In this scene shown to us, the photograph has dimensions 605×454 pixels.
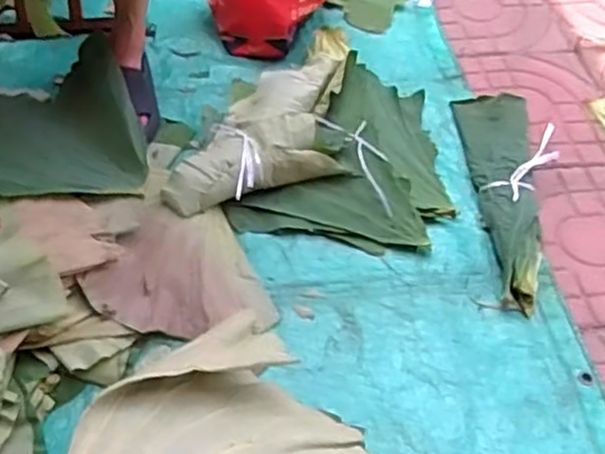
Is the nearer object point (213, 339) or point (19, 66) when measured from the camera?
point (213, 339)

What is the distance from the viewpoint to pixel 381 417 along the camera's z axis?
3.028 feet

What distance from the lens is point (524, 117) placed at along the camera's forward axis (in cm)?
124.4

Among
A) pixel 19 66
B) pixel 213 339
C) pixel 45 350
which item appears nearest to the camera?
pixel 213 339

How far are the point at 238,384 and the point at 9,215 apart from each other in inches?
16.18

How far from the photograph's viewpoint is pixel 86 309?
36.69 inches

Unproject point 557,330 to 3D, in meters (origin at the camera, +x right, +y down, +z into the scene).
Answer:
(0.356, 0.147, 1.025)

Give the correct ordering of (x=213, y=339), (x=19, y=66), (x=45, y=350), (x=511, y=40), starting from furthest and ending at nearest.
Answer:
(x=511, y=40) → (x=19, y=66) → (x=45, y=350) → (x=213, y=339)

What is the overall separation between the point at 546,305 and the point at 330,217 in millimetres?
337

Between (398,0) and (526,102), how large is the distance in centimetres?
35.1

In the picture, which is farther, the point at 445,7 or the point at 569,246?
the point at 445,7

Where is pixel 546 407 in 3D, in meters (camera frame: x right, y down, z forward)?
(0.320, 0.240, 0.957)

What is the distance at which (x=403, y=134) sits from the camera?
1.21 metres

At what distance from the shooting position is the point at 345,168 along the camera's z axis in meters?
1.11

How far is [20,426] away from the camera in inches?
33.46

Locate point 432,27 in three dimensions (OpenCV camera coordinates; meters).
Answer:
(0.250, -0.391, 1.413)

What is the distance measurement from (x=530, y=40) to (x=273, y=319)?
31.46 inches

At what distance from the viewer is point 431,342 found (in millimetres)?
998

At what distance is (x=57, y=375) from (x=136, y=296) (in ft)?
0.50

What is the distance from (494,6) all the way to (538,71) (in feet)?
0.65

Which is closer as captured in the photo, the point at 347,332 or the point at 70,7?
the point at 347,332

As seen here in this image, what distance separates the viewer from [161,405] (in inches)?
26.15

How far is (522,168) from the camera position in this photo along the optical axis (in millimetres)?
1162
